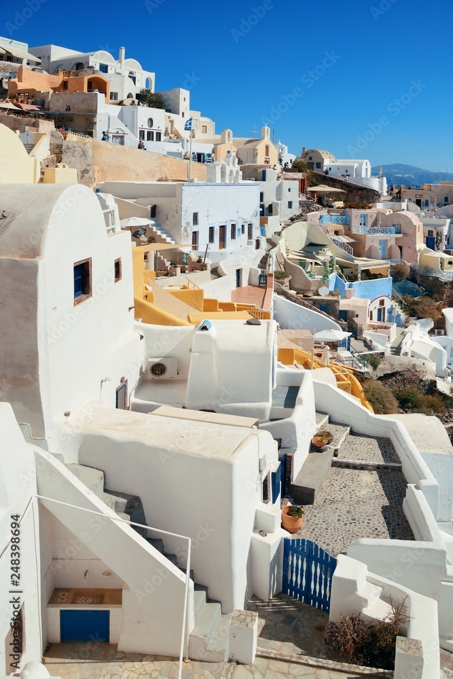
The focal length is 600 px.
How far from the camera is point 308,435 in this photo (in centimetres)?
1307

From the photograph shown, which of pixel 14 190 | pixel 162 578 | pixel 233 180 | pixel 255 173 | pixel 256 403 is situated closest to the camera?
pixel 162 578

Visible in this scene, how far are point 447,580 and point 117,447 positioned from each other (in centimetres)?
589

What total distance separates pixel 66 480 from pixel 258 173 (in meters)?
44.8

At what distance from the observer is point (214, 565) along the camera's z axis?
8.70 meters

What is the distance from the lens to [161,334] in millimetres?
13820

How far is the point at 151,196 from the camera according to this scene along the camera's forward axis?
28922 mm

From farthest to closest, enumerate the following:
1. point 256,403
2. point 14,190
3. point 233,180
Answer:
1. point 233,180
2. point 256,403
3. point 14,190

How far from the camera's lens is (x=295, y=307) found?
1271 inches

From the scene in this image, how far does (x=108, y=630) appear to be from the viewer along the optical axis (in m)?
8.27

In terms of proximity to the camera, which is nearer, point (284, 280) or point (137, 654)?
point (137, 654)

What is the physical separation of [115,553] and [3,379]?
113 inches

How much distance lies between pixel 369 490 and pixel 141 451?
540 cm

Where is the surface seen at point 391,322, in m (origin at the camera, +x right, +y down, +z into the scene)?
(11.13, -1.12, 40.22)

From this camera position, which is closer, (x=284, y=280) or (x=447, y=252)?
(x=284, y=280)

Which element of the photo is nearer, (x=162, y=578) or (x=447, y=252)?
(x=162, y=578)

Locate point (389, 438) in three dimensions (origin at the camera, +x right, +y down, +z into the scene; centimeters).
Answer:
(388, 235, 1420)

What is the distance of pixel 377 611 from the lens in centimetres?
841

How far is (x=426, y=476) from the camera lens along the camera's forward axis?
11.7 meters

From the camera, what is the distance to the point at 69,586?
8734 mm

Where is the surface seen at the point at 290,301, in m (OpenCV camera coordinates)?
(3.50, -2.07, 32.69)

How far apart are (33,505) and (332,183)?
64.6m

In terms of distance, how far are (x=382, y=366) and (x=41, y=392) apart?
76.3ft
